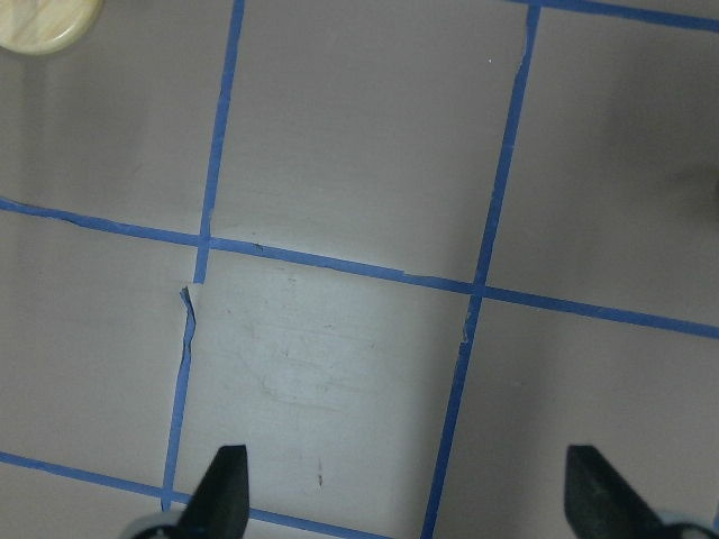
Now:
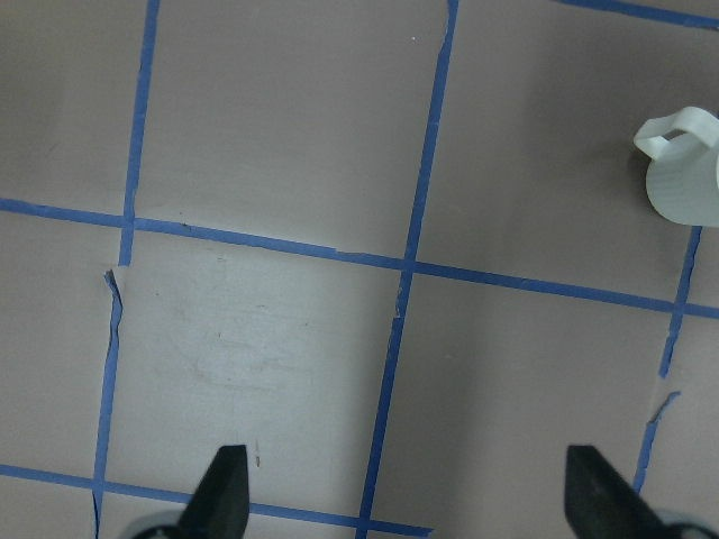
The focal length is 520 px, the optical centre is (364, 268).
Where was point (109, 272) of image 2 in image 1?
[184, 289]
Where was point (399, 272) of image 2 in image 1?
[468, 296]
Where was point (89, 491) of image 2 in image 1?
[158, 500]
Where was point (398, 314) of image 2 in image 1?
[465, 339]
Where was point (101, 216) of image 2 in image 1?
[179, 234]
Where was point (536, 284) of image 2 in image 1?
[612, 313]
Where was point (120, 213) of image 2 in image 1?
[197, 233]
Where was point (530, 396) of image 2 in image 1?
[603, 430]
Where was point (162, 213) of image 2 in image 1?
[236, 233]
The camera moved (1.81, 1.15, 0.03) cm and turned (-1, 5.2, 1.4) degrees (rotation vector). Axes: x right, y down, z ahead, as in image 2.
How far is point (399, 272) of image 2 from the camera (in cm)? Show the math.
In image 1: (468, 296)
Lens distortion: small
With the camera's turn undone = (468, 296) rotated by (1, -5.2, -1.4) degrees = (420, 285)
Parallax in x = 420 − 399 = 21 px
Pixels from centre = 420 − 364 = 56 px
Depth = (focal length × move right − pixels from centre × move ahead) ÷ parallax = (520 × 1.81 − 56 × 0.03) ÷ 21 = (941.2 − 1.68) ÷ 21 = 939.52 ÷ 21 = 44.7 cm
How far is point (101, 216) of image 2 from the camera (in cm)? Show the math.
In image 1: (179, 234)
Lens distortion: small
With the camera's turn undone = (179, 234) rotated by (1, -5.2, -1.4) degrees = (123, 229)
Parallax in x = 123 − 101 = 22 px
Pixels from centre = 123 − 364 = -241 px
Depth = (focal length × move right − pixels from centre × move ahead) ÷ parallax = (520 × 1.81 − (-241) × 0.03) ÷ 22 = (941.2 − (-7.23)) ÷ 22 = 948.43 ÷ 22 = 43.1 cm
